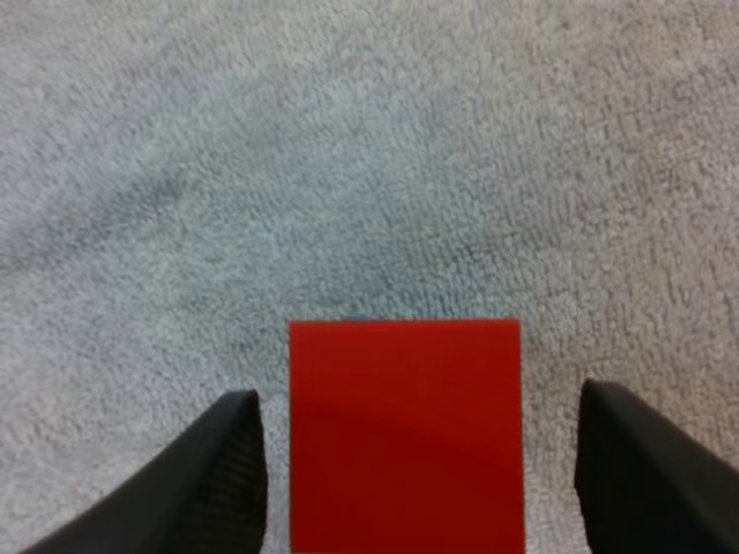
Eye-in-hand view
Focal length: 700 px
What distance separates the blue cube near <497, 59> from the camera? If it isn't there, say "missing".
missing
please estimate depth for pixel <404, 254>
198 mm
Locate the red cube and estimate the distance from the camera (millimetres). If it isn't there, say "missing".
<404, 433>, 118 mm
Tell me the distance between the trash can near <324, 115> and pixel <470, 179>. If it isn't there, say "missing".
missing
